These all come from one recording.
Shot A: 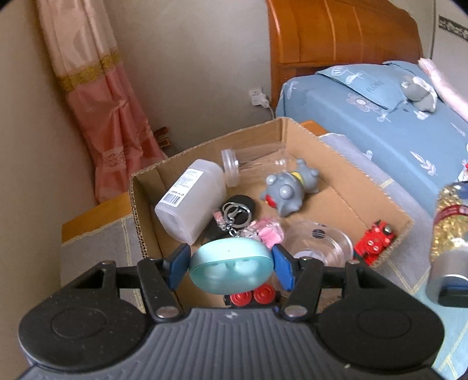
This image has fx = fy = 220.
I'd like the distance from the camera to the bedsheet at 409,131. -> 586 millimeters.
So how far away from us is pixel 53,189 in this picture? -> 388 millimeters.
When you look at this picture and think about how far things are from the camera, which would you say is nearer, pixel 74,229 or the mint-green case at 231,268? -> The mint-green case at 231,268.
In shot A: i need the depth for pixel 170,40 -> 776 millimeters.
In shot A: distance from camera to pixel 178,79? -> 919 millimeters.
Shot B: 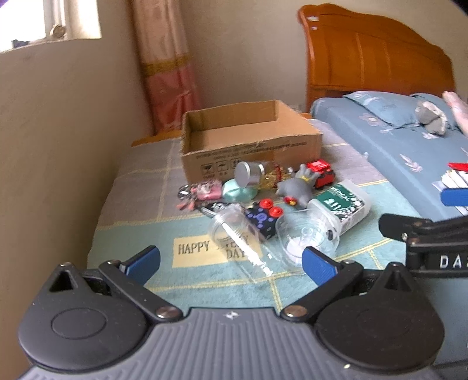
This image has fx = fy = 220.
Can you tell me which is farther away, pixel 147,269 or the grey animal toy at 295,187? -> The grey animal toy at 295,187.
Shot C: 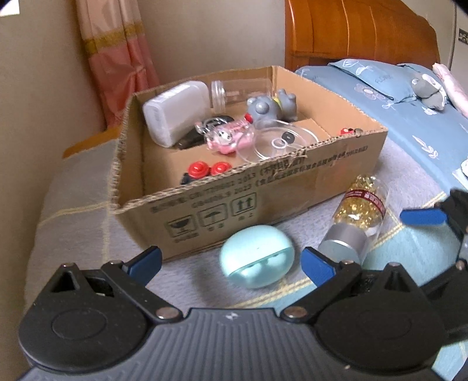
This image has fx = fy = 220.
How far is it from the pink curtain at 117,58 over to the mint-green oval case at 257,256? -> 784 millimeters.
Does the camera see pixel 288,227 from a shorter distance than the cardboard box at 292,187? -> No.
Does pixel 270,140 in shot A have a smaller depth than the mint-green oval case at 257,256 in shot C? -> No.
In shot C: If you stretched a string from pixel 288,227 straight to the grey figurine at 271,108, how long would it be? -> 152 millimeters.
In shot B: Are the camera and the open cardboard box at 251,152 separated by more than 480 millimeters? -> No.
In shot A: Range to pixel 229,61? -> 953 millimeters.
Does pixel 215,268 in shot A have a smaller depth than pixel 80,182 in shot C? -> Yes.
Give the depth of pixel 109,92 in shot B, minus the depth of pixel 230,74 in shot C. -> 228 millimeters.
